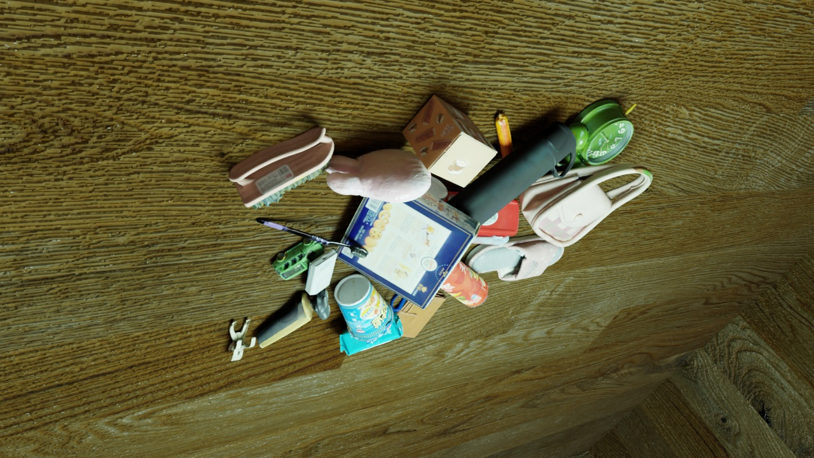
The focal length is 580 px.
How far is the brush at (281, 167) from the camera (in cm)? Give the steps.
Edge pixels: (238, 193), (331, 138)
Real size across the line of sight ≈ 14.7 cm
Size in the image = √((331 − 238)² + (193 − 138)²) = 108 px
Distance = focal length × real size ÷ size in the image = 580 × 14.7 ÷ 108 = 78.9 cm
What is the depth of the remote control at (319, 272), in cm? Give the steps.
Edge pixels: (325, 252), (314, 295)
Real size across the line of sight ≈ 7.7 cm
Size in the image = √((325 − 314)² + (295 − 252)²) = 44 px
Distance = focal length × real size ÷ size in the image = 580 × 7.7 ÷ 44 = 101.5 cm
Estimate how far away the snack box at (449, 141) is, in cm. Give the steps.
Edge pixels: (416, 114), (479, 173)
Real size across the line of sight ≈ 13.0 cm
Size in the image = √((479 − 416)² + (173 − 114)²) = 86 px
Distance = focal length × real size ÷ size in the image = 580 × 13.0 ÷ 86 = 87.7 cm
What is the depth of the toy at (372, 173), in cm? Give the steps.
Edge pixels: (326, 177), (431, 177)
Real size across the line of sight ≈ 15.3 cm
Size in the image = 431 − 326 = 105 px
Distance = focal length × real size ÷ size in the image = 580 × 15.3 ÷ 105 = 84.5 cm
